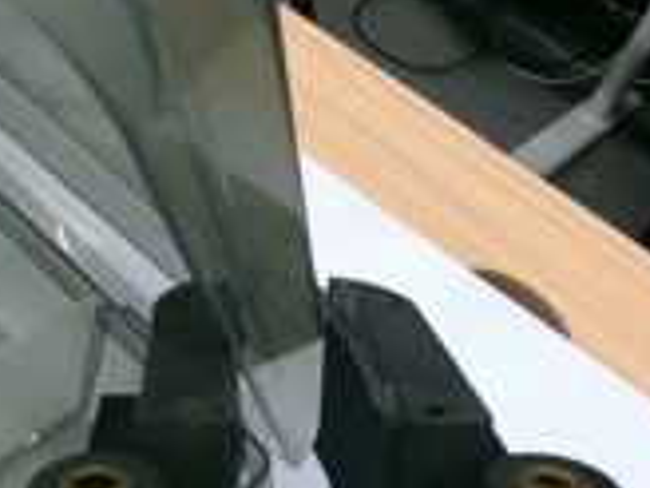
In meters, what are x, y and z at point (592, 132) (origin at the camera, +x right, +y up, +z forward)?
(0.470, 0.196, 1.640)

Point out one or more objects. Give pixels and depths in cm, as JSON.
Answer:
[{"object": "lid", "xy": [101, 45], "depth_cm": 6.3}]

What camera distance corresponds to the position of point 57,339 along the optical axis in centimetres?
16.7

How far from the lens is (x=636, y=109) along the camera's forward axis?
1.782 meters

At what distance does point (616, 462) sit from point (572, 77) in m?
1.659

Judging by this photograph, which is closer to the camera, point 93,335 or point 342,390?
point 342,390

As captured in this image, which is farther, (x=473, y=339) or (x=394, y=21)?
(x=394, y=21)

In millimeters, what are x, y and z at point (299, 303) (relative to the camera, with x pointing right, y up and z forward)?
(-3, -6, 89)

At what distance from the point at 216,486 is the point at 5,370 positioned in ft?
0.324

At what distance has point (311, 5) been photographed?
1.704 metres

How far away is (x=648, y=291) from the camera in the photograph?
33.6cm

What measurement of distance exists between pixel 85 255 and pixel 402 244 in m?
0.122

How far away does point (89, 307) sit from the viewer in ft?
0.555

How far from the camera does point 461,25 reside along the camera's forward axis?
1829mm

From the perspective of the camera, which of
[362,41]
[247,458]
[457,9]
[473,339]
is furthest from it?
[457,9]

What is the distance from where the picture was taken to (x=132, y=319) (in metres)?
0.172

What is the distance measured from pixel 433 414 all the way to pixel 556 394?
18.2 centimetres

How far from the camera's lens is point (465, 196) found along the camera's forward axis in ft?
1.129
